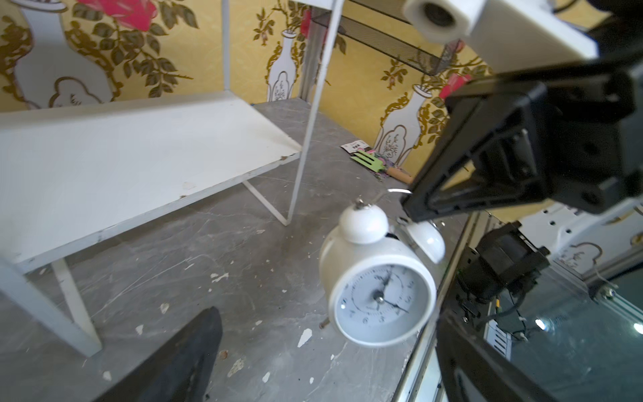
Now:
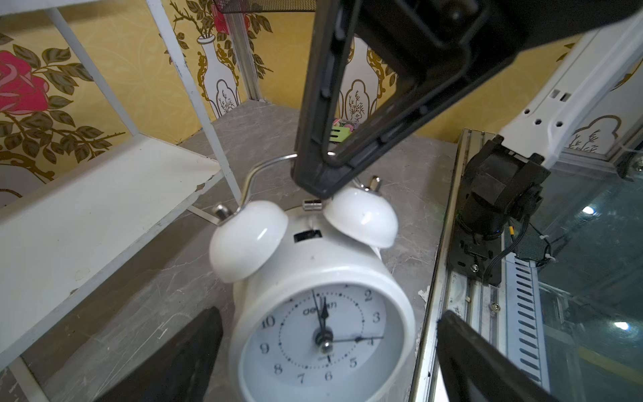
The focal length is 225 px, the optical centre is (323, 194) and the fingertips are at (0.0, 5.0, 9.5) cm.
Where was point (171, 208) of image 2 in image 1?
[260, 165]
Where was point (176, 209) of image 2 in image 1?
[263, 167]
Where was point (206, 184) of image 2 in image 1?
[287, 158]
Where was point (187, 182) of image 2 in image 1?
[272, 150]
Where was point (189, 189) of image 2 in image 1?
[275, 156]
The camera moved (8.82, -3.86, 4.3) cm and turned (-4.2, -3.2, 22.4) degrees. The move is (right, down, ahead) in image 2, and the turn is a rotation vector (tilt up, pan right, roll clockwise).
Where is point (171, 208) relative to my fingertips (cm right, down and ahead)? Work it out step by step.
Match in image 1: (260, 165)
Lens distortion: small
Without the rotation = (260, 165) rotated by (4.2, 3.2, -22.4) degrees = (263, 173)
Shift in x = 263 - 171 = 92 px
Pixels from centre = 263 - 323 = -60 px
Depth = (focal length × move right - pixels from centre × move ahead) / shift = (225 × 8.82 - (-60) × 4.3) / 92 = (1984.5 - (-258)) / 92 = 2242.5 / 92 = 24.4 cm
Right of the camera = (x - centre x) × depth / focal length = (171 - 323) × 24.4 / 225 = -16.5 cm
Down from the camera = (y - centre y) × depth / focal length = (208 - 194) × 24.4 / 225 = 1.5 cm
From the fingertips = (right, down, depth) - fingertips = (-16.5, 1.5, 24.4) - (0.0, 5.0, 9.5) = (-16.5, -3.5, 14.9) cm
Is that point where the fingertips would close? no
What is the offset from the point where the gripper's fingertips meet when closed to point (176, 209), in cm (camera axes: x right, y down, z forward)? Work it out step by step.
Match in image 1: (263, 167)
Lens distortion: small
Without the rotation = (263, 167) rotated by (4.2, 3.2, -22.4) degrees = (267, 173)
Shift in x = 267 - 176 = 91 px
Pixels from centre = 267 - 323 = -56 px
Depth = (focal length × move right - pixels from centre × move ahead) / shift = (225 × 8.82 - (-56) × 4.3) / 91 = (1984.5 - (-240.8)) / 91 = 2225.3 / 91 = 24.5 cm
Right of the camera = (x - centre x) × depth / focal length = (176 - 323) × 24.5 / 225 = -16.0 cm
Down from the camera = (y - centre y) × depth / focal length = (209 - 194) × 24.5 / 225 = 1.6 cm
From the fingertips = (right, down, depth) - fingertips = (-16.0, 1.6, 24.5) - (0.0, 5.0, 9.5) = (-16.0, -3.4, 15.0) cm
Is that point where the fingertips would close? no
